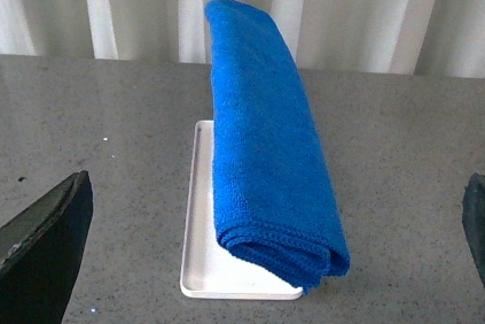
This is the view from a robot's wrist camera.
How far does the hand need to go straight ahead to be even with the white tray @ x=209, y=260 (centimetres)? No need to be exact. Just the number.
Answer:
21
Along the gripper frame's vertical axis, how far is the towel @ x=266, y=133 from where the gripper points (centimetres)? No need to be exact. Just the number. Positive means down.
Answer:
14
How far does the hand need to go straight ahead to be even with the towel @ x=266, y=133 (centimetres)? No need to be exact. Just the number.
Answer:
23
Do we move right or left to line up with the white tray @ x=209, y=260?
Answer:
left
